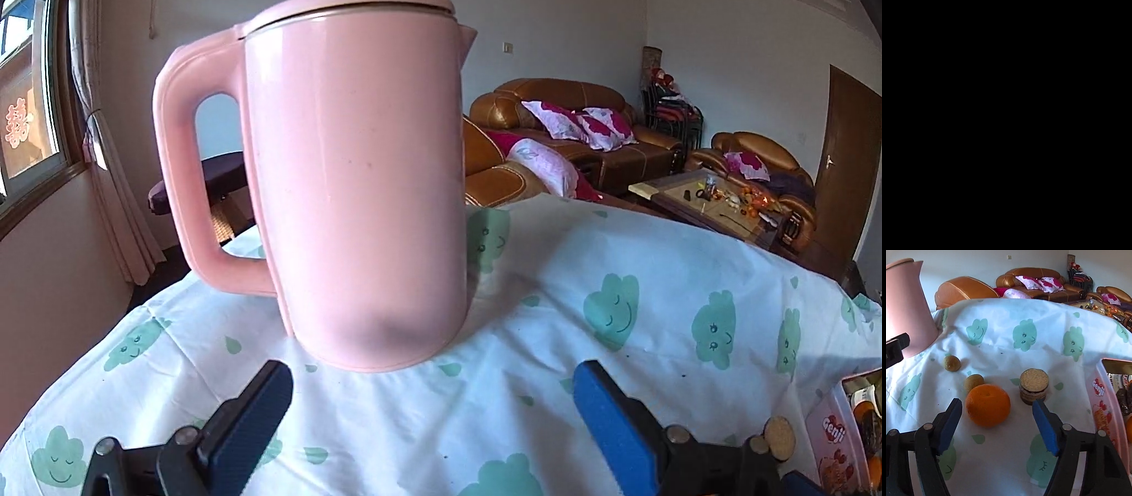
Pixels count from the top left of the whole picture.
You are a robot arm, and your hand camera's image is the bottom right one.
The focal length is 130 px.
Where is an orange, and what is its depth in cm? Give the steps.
Position in the image: (988, 404)
Endpoints: (967, 412), (1009, 398)
Apparent span = sqrt((1009 - 967)^2 + (412 - 398)^2) = 44 px
Actual span ≈ 4.3 cm
Distance = focal length * actual span / apparent span = 130 * 4.3 / 44 = 12.7 cm
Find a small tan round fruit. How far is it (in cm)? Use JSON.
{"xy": [973, 382], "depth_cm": 15.1}
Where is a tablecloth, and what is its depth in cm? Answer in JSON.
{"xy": [1005, 323], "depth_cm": 23.7}
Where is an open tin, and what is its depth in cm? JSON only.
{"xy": [1101, 390], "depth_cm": 11.3}
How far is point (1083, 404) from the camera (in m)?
0.133
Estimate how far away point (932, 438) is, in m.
0.063
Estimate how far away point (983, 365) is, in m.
0.197
